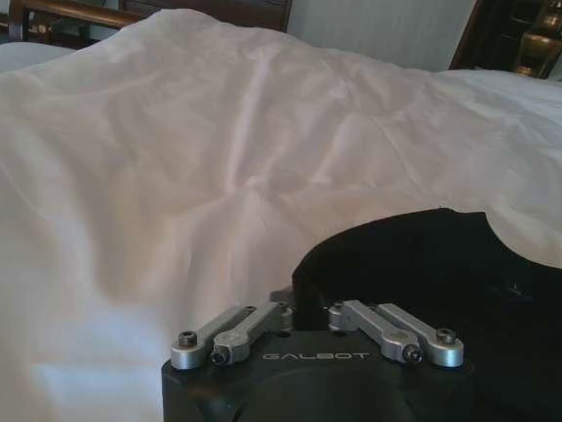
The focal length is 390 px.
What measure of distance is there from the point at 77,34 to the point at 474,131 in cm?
313.8

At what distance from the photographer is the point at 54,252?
0.21 m

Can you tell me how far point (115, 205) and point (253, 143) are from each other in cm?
19.9

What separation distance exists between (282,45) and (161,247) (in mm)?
957

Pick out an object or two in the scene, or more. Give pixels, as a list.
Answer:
- black fabric [459, 283]

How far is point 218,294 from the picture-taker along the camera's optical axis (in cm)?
21.8

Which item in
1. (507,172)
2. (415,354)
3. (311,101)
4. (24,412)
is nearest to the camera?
(415,354)

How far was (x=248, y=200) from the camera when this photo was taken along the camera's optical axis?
0.30 meters

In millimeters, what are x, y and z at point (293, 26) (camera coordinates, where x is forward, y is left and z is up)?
(3160, -104, 1517)

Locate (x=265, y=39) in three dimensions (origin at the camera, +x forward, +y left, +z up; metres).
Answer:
(1.132, 0.046, 0.502)

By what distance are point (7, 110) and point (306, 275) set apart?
0.964 feet

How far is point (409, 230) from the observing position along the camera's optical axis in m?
0.23

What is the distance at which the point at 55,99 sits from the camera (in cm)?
37.9

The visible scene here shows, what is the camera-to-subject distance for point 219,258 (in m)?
0.24

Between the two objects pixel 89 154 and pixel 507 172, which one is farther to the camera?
pixel 507 172

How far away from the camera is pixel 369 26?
3.21m

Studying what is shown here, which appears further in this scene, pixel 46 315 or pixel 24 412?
pixel 46 315

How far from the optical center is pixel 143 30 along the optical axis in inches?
32.64
